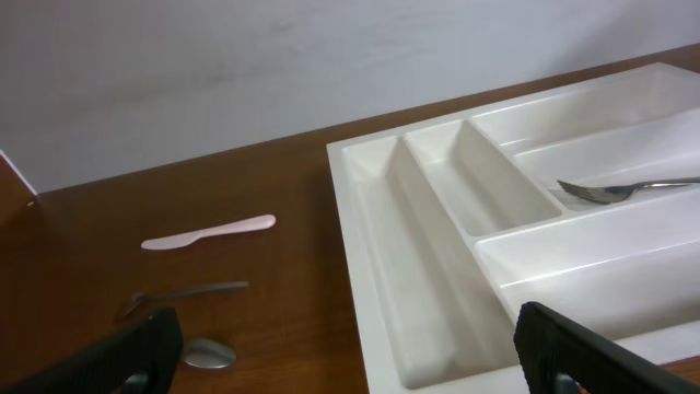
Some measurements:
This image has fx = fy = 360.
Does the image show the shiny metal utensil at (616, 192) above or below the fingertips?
above

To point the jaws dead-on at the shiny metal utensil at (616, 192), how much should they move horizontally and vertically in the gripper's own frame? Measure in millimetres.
256 mm to the right, 72 mm down

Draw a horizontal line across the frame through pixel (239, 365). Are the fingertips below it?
no

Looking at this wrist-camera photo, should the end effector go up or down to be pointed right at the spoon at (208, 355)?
down

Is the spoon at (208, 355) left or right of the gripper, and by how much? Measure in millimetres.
113 mm to the left

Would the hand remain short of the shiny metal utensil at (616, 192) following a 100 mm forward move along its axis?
yes

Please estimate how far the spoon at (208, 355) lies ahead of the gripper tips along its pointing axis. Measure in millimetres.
125 mm

